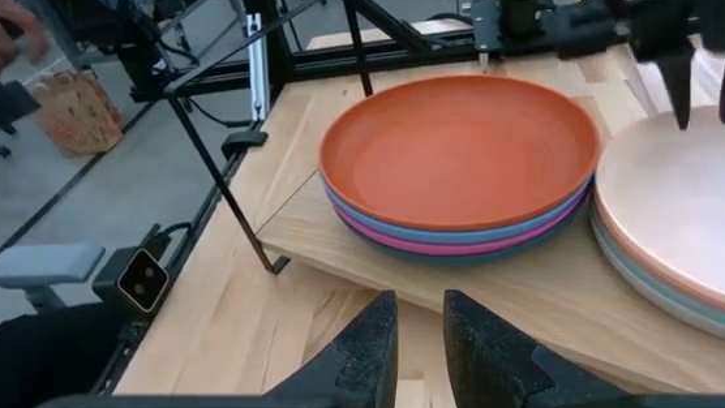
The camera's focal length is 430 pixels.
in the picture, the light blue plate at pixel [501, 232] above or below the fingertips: above
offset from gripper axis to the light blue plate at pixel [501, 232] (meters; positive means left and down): -0.057, 0.032
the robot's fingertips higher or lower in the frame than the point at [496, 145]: lower
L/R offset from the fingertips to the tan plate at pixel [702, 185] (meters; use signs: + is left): -0.200
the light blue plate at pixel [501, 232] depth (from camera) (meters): 0.251
